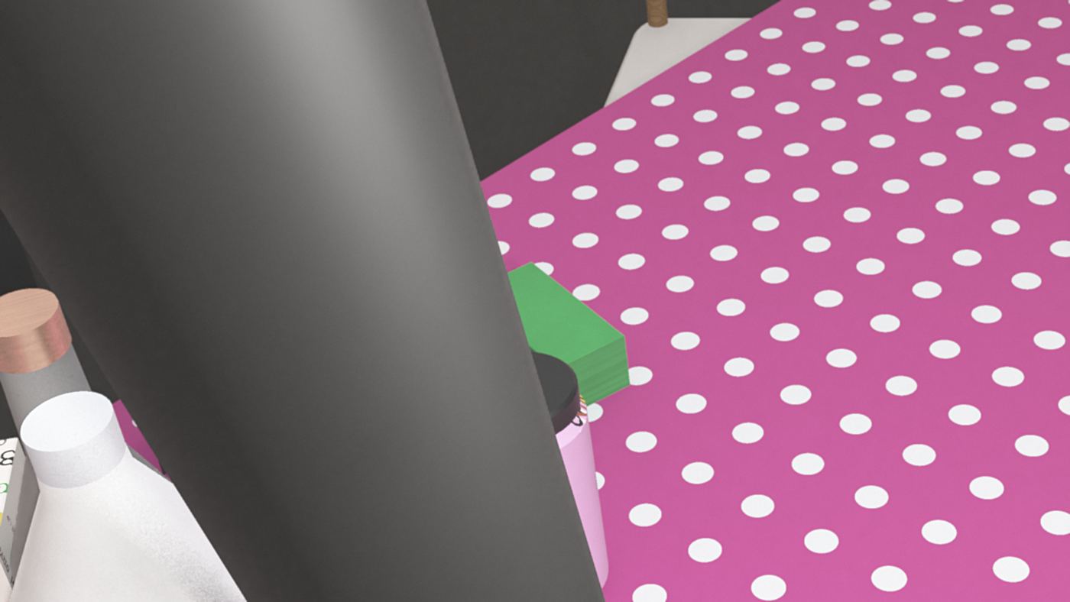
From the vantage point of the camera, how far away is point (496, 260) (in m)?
0.28

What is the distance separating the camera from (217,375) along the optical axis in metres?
0.25

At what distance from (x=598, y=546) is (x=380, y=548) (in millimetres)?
580

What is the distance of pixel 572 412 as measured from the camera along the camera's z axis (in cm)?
80.4

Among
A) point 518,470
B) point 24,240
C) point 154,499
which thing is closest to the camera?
point 24,240

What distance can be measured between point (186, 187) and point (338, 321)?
36 mm

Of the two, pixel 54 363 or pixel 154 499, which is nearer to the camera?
pixel 154 499

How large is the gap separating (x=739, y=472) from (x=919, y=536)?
10.9cm

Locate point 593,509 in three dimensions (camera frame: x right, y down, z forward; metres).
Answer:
(0.030, 0.105, 0.843)

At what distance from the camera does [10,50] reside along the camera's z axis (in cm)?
20.0

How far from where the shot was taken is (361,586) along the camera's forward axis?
0.29 meters

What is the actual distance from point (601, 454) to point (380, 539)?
2.253 ft

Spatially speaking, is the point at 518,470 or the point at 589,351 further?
the point at 589,351

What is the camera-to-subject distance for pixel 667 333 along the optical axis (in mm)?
1053

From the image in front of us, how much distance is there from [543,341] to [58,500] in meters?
0.49

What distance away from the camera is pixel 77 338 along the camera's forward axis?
2.71m

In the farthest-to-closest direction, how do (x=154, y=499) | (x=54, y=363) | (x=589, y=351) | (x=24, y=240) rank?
(x=589, y=351)
(x=54, y=363)
(x=154, y=499)
(x=24, y=240)

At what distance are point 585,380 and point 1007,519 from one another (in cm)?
25.5

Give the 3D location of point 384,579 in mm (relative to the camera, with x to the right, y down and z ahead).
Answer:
(-27, 49, 294)

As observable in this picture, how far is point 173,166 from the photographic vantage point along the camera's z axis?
214 millimetres

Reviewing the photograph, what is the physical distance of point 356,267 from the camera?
240mm

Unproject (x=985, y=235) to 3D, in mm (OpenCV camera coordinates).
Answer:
(297, -43, 1097)

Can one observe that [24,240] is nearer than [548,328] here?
Yes
